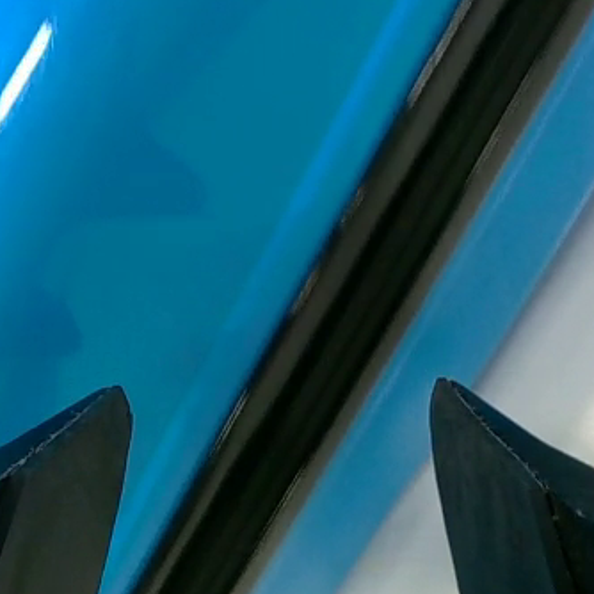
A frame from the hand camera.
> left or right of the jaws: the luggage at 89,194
I'd say left.
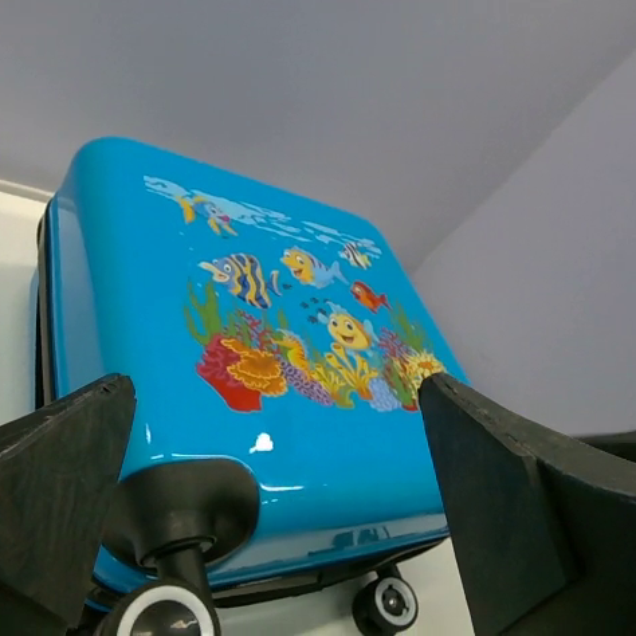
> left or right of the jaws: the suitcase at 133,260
I'd say left.
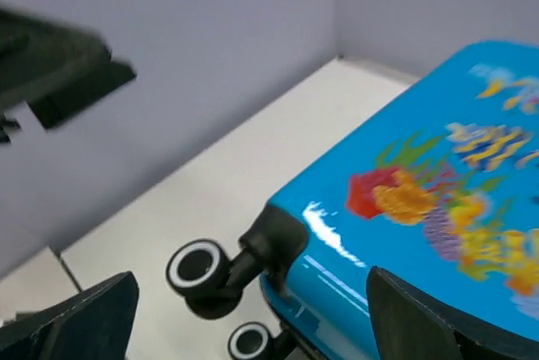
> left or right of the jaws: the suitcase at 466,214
I'd say right.
